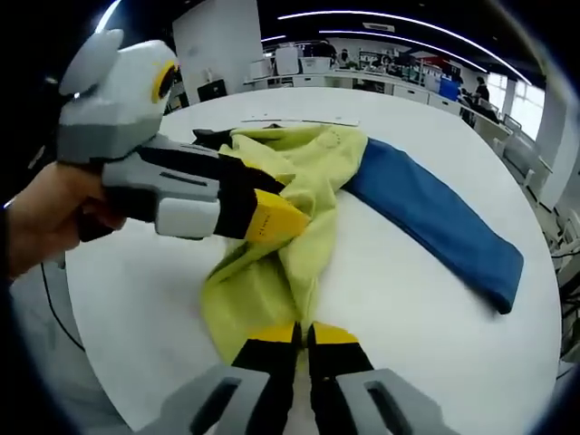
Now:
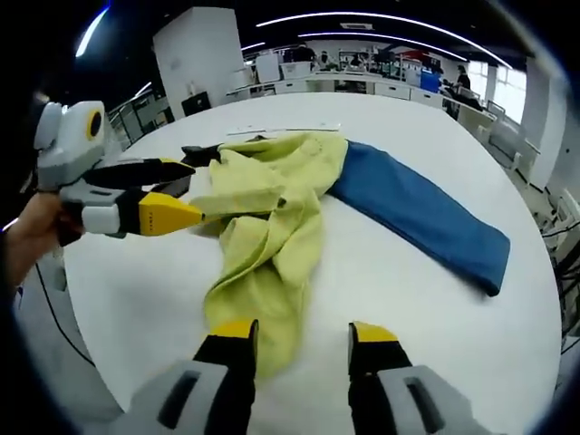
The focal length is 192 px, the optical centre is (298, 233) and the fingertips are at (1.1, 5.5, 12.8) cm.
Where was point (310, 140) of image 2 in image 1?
[327, 133]
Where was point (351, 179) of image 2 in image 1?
[368, 176]
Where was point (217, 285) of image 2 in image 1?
[214, 277]
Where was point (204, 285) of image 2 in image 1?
[202, 276]
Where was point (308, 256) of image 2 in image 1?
[319, 253]
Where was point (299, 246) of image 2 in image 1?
[310, 241]
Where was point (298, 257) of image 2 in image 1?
[308, 254]
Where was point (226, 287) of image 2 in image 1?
[224, 280]
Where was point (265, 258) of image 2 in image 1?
[269, 251]
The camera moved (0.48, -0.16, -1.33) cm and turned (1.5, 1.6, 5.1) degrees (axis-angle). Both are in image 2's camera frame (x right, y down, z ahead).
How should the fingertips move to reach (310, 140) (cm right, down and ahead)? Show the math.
Match in image 1: (327, 133)
Lens distortion: small
With the camera's turn undone = (327, 133) rotated by (-1.5, -1.6, -5.1) degrees = (313, 138)
Parallax in x = 313 − 310 = 3 px, too small to triangulate
Depth by eye ≈ 27.0 cm
Right of the camera ≈ 1.8 cm
Down from the camera ≈ -14.3 cm
From the fingertips = (right, down, depth) − fingertips = (1.8, -14.3, 27.0) − (1.1, 5.5, 12.8) = (0.7, -19.8, 14.2) cm
Between the fingers? no
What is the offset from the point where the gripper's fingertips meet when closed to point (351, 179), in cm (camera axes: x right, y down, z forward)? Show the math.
Match in image 1: (368, 176)
Lens distortion: small
With the camera's turn undone = (368, 176) rotated by (-1.5, -1.6, -5.1) degrees = (356, 176)
Parallax in x = 356 − 351 = 5 px, too small to triangulate
Depth by eye ≈ 23.1 cm
Right of the camera ≈ 6.7 cm
Down from the camera ≈ -6.8 cm
From the fingertips = (right, down, depth) − fingertips = (6.7, -6.8, 23.1) − (1.1, 5.5, 12.8) = (5.6, -12.3, 10.3) cm
Between the fingers? no
